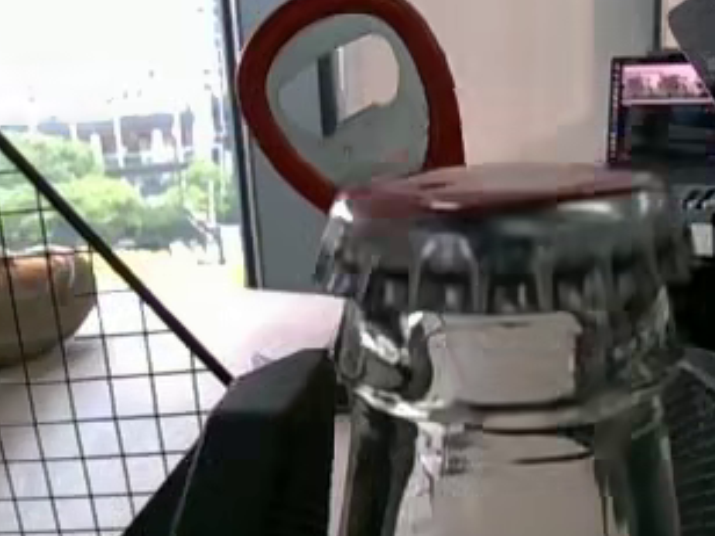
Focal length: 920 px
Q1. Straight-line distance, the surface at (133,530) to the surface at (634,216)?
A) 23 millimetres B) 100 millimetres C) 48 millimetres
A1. C) 48 millimetres

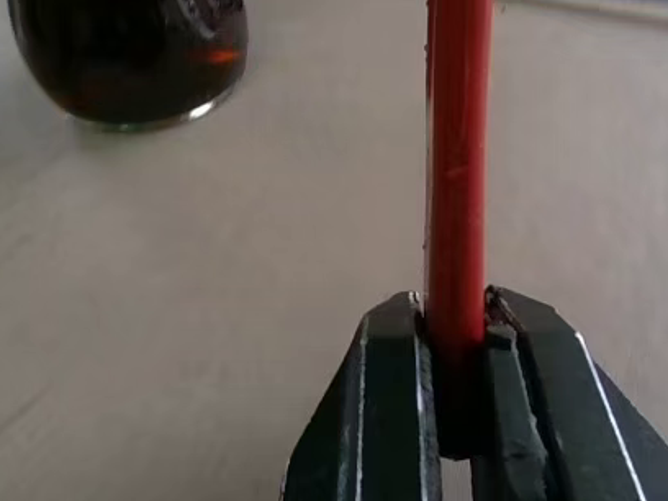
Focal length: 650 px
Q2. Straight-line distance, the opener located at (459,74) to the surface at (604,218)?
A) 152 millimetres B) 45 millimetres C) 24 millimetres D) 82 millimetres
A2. D) 82 millimetres

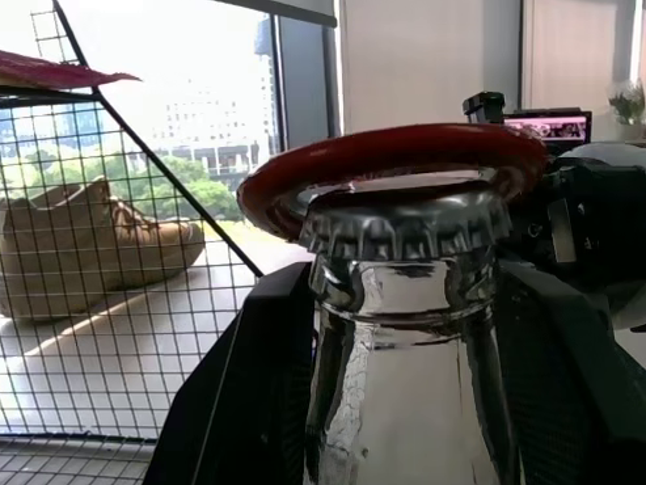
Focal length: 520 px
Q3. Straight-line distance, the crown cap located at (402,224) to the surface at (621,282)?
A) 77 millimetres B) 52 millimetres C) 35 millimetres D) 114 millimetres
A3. D) 114 millimetres

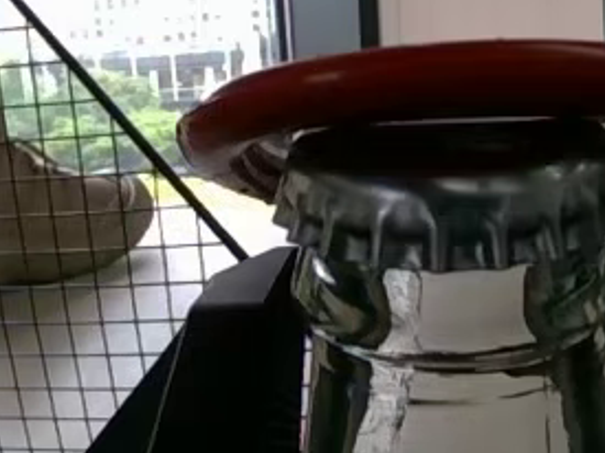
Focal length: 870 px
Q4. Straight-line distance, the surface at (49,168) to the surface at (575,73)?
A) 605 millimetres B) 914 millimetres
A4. A) 605 millimetres

